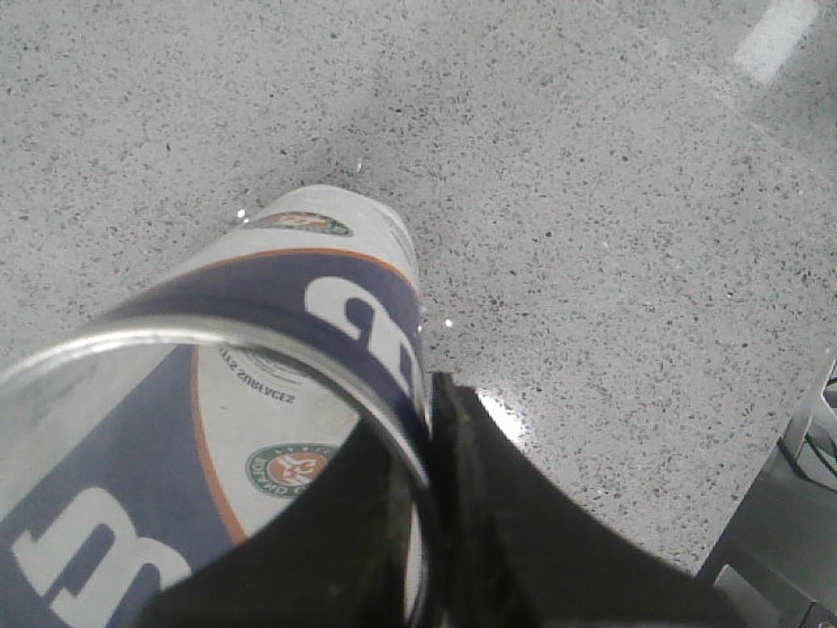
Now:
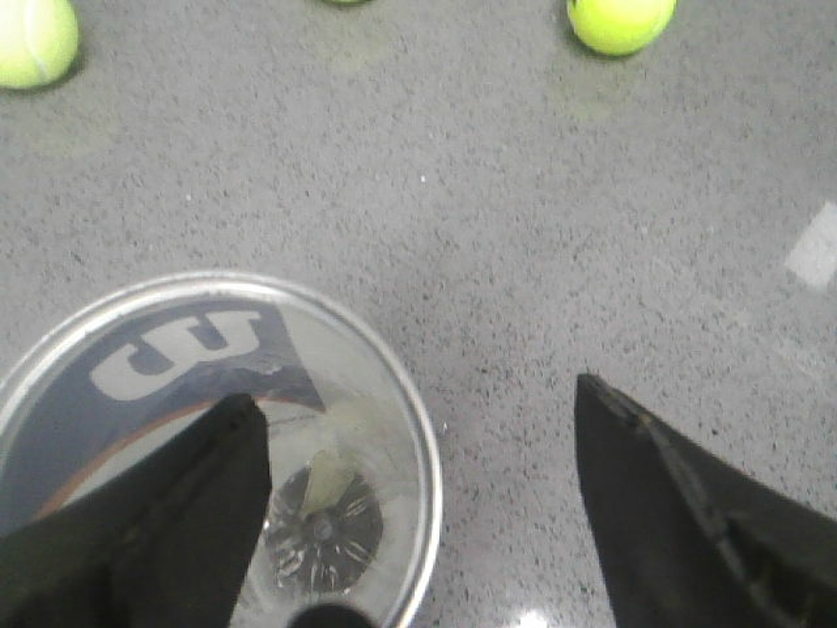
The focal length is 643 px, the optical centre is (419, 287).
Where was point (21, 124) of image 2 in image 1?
out of view
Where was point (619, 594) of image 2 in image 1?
on the gripper
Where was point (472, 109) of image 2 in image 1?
out of view
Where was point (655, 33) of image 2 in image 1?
out of view
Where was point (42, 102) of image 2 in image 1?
out of view
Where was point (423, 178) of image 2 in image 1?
out of view
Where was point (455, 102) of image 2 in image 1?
out of view
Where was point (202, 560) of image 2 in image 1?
on the gripper
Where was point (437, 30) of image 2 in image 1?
out of view
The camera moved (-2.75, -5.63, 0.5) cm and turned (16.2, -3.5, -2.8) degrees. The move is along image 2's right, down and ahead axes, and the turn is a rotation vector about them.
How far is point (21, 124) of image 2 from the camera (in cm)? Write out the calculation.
In image 1: out of view, so can't triangulate
Depth by eye ≈ 36.7 cm
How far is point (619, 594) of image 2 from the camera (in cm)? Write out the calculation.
In image 1: it moves with the camera, so can't triangulate
Depth by eye ≈ 10.6 cm
